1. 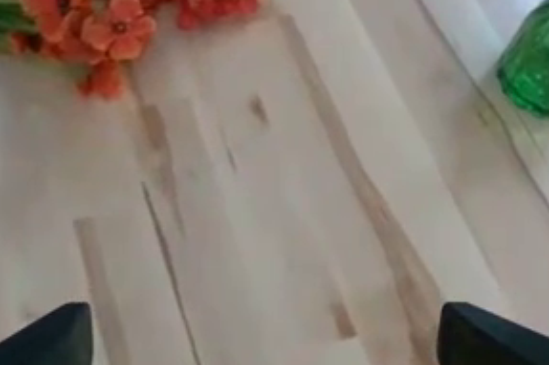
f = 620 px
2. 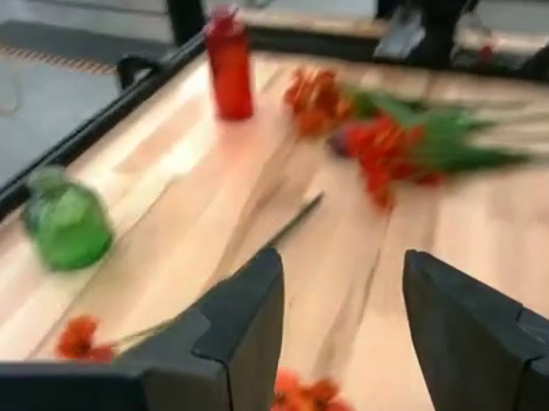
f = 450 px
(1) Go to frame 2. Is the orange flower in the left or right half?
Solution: left
